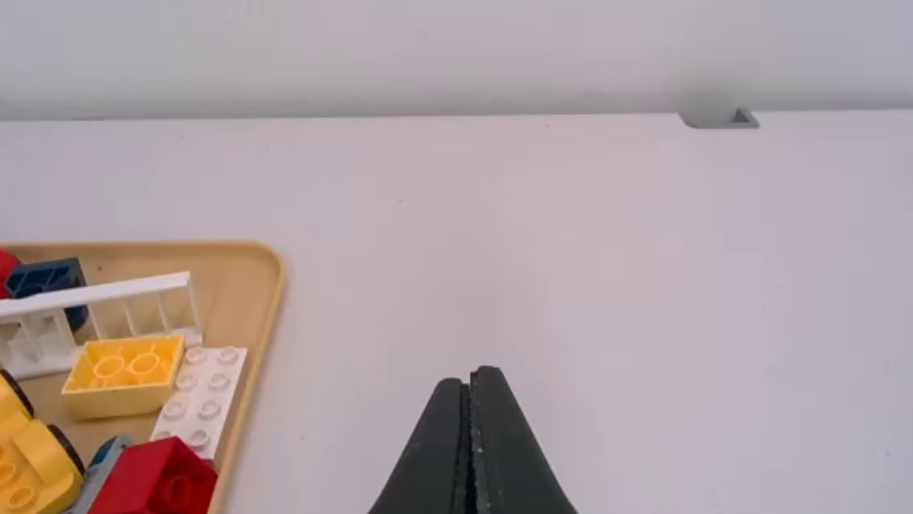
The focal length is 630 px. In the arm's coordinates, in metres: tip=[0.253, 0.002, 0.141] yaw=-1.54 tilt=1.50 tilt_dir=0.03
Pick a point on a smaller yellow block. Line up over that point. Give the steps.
Smaller yellow block: at (124, 379)
Spot straight below the gripper: below the picture
Error right in the picture ≈ -0.163 m
Error up in the picture ≈ 0.144 m
Picture right, in the arm's axes = (cos(yaw), sin(yaw)) = (cos(-1.54), sin(-1.54)) = (0.031, -1.000)
Picture up, in the arm's axes = (-sin(yaw), cos(yaw)) = (1.000, 0.031)
Move = error right · picture right + error up · picture up = -0.163 · (0.031, -1.000) + 0.144 · (1.000, 0.031) = (0.139, 0.167) m
Goal = tip + move = (0.253, 0.002) + (0.139, 0.167) = (0.392, 0.169) m
Length of the move = √(0.139² + 0.167²) = 0.217 m
Lined up to begin with (within 0.02 m)? 0.217 ≥ 0.02, so no
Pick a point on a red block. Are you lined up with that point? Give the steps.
Red block: at (152, 490)
Spot straight below the gripper: below the picture
Error right in the picture ≈ -0.122 m
Error up in the picture ≈ 0.083 m
Picture right, in the arm's axes = (cos(yaw), sin(yaw)) = (cos(-1.54), sin(-1.54)) = (0.031, -1.000)
Picture up, in the arm's axes = (-sin(yaw), cos(yaw)) = (1.000, 0.031)
Move = error right · picture right + error up · picture up = -0.122 · (0.031, -1.000) + 0.083 · (1.000, 0.031) = (0.079, 0.125) m
Goal = tip + move = (0.253, 0.002) + (0.079, 0.125) = (0.332, 0.127) m
Length of the move = √(0.079² + 0.125²) = 0.148 m
Lined up (within 0.02 m)? 0.148 ≥ 0.02, so no
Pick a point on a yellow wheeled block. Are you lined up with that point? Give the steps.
Yellow wheeled block: at (0, 469)
Spot straight below the gripper: below the picture
Error right in the picture ≈ -0.192 m
Error up in the picture ≈ 0.098 m
Picture right, in the arm's axes = (cos(yaw), sin(yaw)) = (cos(-1.54), sin(-1.54)) = (0.031, -1.000)
Picture up, in the arm's axes = (-sin(yaw), cos(yaw)) = (1.000, 0.031)
Move = error right · picture right + error up · picture up = -0.192 · (0.031, -1.000) + 0.098 · (1.000, 0.031) = (0.092, 0.195) m
Goal = tip + move = (0.253, 0.002) + (0.092, 0.195) = (0.345, 0.197) m
Length of the move = √(0.092² + 0.195²) = 0.216 m
Lined up (within 0.02 m)? 0.216 ≥ 0.02, so no
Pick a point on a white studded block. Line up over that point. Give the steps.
White studded block: at (198, 403)
Spot straight below the gripper: below the picture
Error right in the picture ≈ -0.127 m
Error up in the picture ≈ 0.138 m
Picture right, in the arm's axes = (cos(yaw), sin(yaw)) = (cos(-1.54), sin(-1.54)) = (0.031, -1.000)
Picture up, in the arm's axes = (-sin(yaw), cos(yaw)) = (1.000, 0.031)
Move = error right · picture right + error up · picture up = -0.127 · (0.031, -1.000) + 0.138 · (1.000, 0.031) = (0.134, 0.131) m
Goal = tip + move = (0.253, 0.002) + (0.134, 0.131) = (0.387, 0.133) m
Length of the move = √(0.134² + 0.131²) = 0.187 m
Lined up to begin with (within 0.02 m)? 0.187 ≥ 0.02, so no
